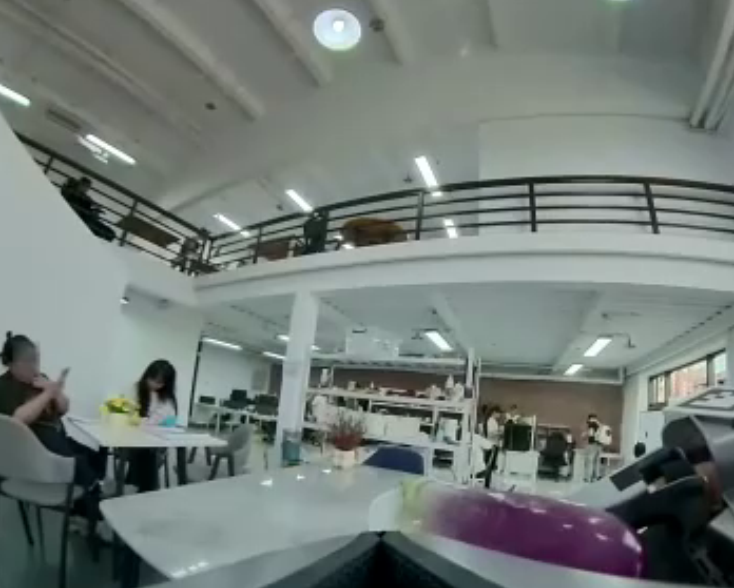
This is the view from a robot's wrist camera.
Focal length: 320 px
Prompt: Is point 218,296 nearer the camera than point 294,110, or is it the reverse?
Response: Point 218,296

Prompt: Which would the camera see as farther away: point 597,266 or the eggplant located at 530,525?
Response: Point 597,266

Prompt: Give me the depth of point 488,190. No need to be exact.
Response: Approx. 12 feet

